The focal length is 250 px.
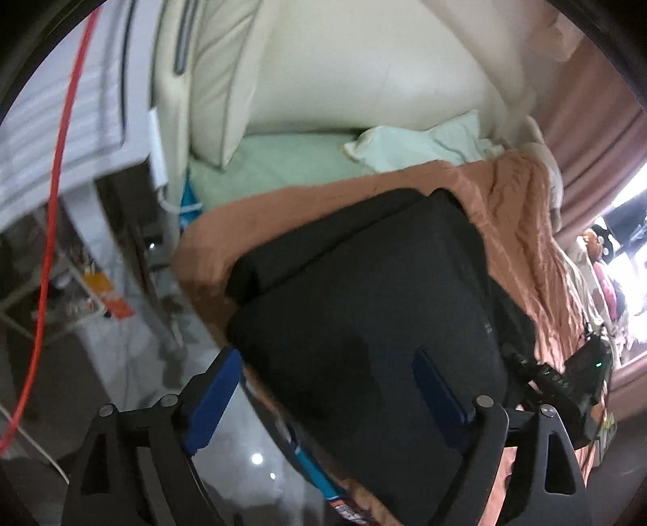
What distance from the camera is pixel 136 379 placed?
0.45 meters

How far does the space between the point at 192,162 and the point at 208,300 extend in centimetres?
18.7

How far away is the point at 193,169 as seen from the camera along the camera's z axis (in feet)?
0.87

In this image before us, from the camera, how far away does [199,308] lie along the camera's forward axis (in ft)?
0.76

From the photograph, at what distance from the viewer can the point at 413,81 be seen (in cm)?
38.3

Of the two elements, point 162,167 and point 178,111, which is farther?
point 162,167

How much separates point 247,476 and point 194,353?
0.34 m

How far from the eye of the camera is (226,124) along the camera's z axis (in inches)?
9.12

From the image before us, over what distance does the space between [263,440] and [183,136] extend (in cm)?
62.5

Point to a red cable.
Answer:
(61, 142)

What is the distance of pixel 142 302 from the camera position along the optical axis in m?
0.26

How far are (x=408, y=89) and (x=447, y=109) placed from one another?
0.730 ft

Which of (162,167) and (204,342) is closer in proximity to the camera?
(162,167)

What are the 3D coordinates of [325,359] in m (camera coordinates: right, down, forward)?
(0.001, 0.049, 0.152)

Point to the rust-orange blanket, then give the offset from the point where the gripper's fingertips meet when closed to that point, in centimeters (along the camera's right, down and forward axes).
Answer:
(522,227), offset (62.5, -20.6, 46.4)

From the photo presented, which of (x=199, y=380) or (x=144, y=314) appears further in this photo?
(x=144, y=314)

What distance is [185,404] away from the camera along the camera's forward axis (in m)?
0.07

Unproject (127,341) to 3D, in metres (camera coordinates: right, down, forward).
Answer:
(-0.504, 0.154, 0.477)

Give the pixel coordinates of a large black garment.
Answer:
(364, 291)

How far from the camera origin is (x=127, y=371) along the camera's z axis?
0.45 meters
